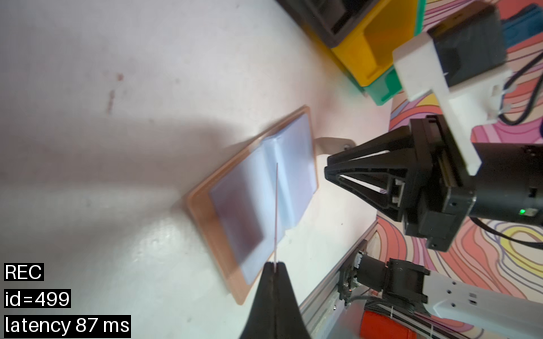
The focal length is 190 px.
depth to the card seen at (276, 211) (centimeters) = 17.9
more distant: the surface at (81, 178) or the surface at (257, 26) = surface at (257, 26)
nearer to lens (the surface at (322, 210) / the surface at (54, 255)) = surface at (54, 255)
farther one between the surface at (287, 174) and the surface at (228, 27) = surface at (287, 174)
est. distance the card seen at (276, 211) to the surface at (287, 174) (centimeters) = 3.4
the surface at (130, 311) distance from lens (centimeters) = 10.1
